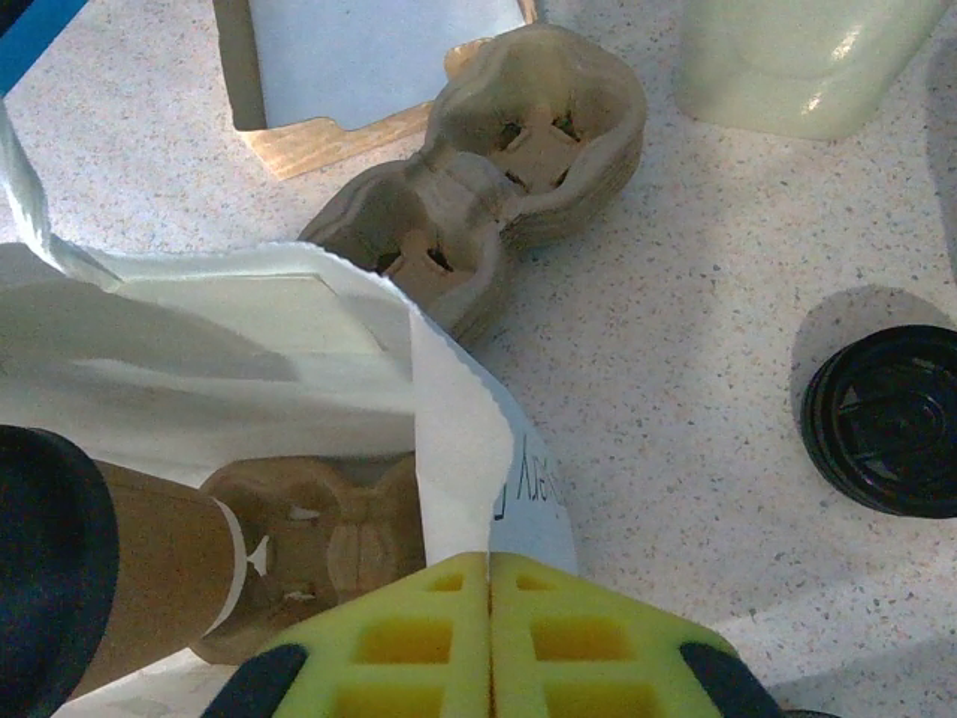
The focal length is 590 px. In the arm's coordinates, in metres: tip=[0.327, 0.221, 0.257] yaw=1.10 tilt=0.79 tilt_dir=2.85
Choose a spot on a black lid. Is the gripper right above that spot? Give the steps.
Black lid: at (878, 412)
Going straight down, the gripper lands at: (565, 562)
Gap right in the image ≈ 0.159 m
Gap up in the image ≈ 0.070 m
Image right, in the arm's axes = (cos(yaw), sin(yaw)) = (cos(1.10), sin(1.10)) = (0.454, 0.891)
Image up, in the arm's axes = (-sin(yaw), cos(yaw)) = (-0.891, 0.454)
Move = gap right · image right + gap up · image up = 0.159 · (0.454, 0.891) + 0.070 · (-0.891, 0.454) = (0.010, 0.173) m
Target = tip + move = (0.327, 0.221) + (0.010, 0.173) = (0.337, 0.394) m
Length of the move = √(0.010² + 0.173²) = 0.173 m
Lined up (within 0.02 m)? 0.173 ≥ 0.02, so no
